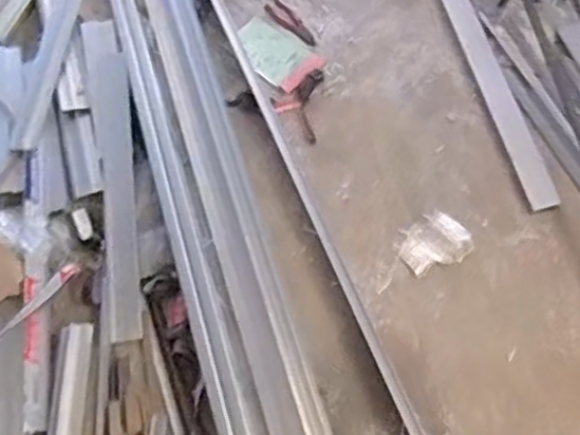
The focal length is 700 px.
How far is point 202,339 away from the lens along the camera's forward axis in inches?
53.76

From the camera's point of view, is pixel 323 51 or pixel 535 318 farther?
pixel 323 51

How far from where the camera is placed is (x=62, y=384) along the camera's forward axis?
1.371 meters

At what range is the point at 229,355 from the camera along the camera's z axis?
52.79 inches

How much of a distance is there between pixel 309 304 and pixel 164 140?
0.493 m

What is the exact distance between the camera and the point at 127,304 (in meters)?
1.430

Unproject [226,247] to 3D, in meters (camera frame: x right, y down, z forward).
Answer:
(-0.129, 0.062, 1.448)

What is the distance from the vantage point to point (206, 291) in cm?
140.3

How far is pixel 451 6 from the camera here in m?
1.678

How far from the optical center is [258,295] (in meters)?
1.390

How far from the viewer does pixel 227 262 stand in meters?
1.430

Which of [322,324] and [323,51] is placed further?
[323,51]

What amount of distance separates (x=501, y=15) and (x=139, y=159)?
89.3cm

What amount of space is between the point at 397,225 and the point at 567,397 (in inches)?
18.74

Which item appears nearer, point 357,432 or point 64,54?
point 357,432

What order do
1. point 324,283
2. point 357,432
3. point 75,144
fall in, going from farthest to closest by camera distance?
point 75,144, point 324,283, point 357,432

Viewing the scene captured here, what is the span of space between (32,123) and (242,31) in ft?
1.733

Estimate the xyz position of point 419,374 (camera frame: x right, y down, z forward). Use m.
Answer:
(0.252, 0.304, 1.343)

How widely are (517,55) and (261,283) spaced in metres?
0.793

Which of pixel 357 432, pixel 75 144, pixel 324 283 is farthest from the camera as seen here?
pixel 75 144

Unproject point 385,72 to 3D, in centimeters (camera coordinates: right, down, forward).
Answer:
(22.3, -33.9, 164.3)

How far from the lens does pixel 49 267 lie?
1.484m

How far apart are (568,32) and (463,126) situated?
1.113 feet
